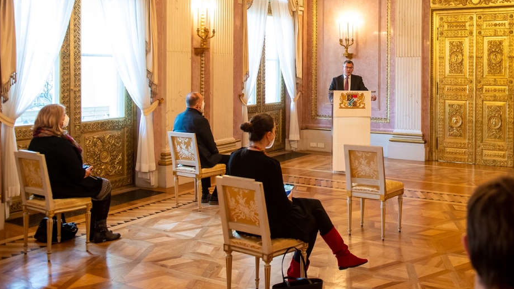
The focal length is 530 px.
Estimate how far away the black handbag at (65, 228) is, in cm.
449.2
